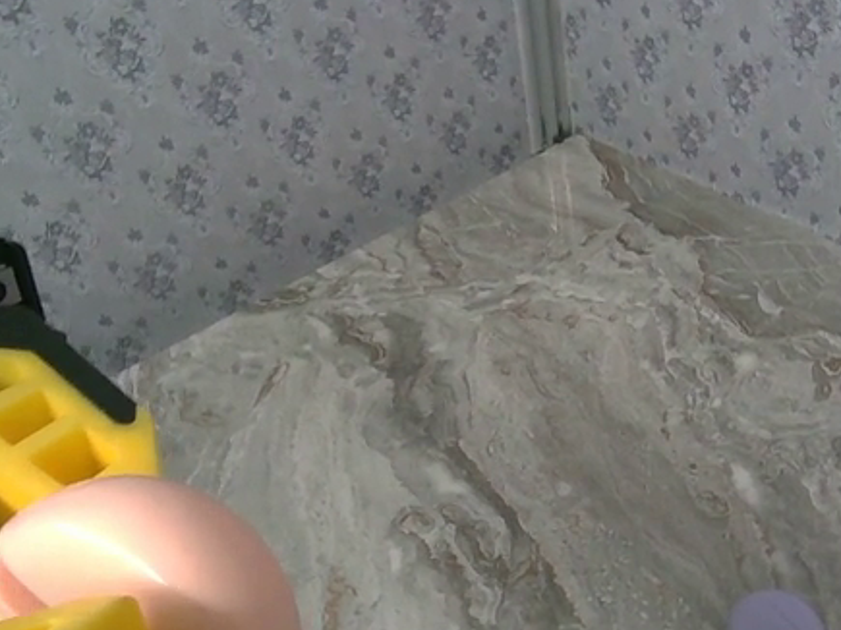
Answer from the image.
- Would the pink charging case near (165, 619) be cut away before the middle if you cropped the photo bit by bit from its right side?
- No.
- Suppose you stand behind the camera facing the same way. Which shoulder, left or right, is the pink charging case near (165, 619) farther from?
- Right.
